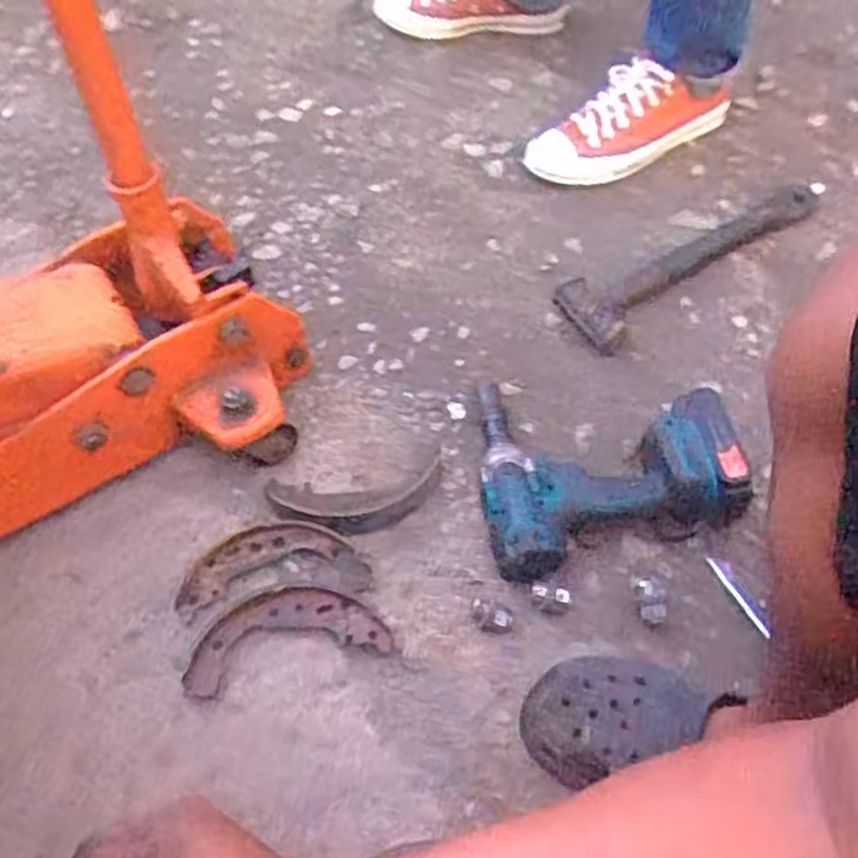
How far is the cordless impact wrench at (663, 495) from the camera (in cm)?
78.6
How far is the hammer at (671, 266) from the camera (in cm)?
94.3
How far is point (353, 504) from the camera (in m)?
0.776
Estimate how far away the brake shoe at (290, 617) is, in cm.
72.7
